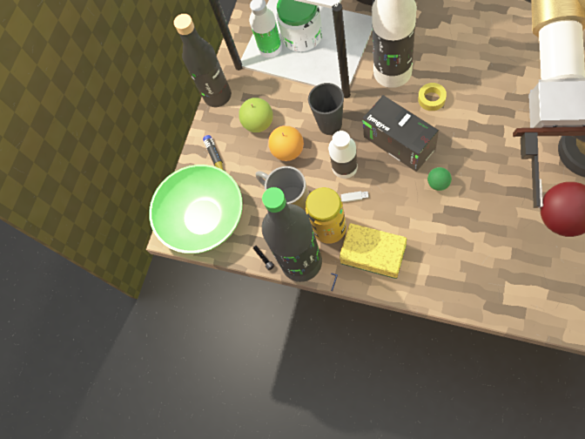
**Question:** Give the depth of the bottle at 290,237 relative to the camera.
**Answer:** Roughly 89.4 cm

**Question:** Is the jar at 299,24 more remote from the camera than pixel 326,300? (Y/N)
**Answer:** N

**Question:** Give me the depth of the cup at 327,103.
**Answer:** Roughly 116.0 cm

